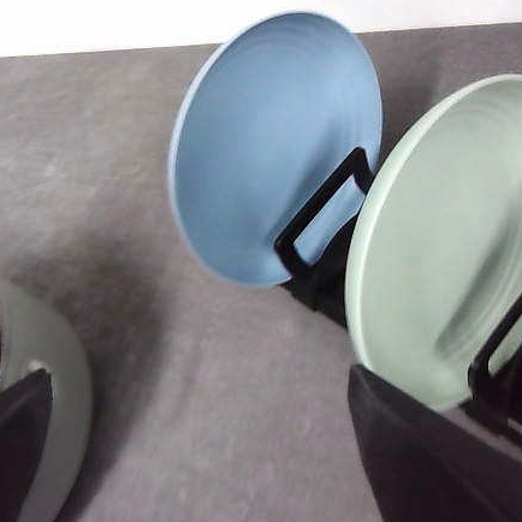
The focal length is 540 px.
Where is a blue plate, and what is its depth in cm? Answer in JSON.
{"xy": [279, 105], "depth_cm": 41.1}
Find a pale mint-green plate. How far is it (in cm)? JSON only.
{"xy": [469, 205], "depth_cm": 34.4}
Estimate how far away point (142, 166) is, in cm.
61.1
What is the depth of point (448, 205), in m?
0.332
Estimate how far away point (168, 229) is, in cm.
55.2
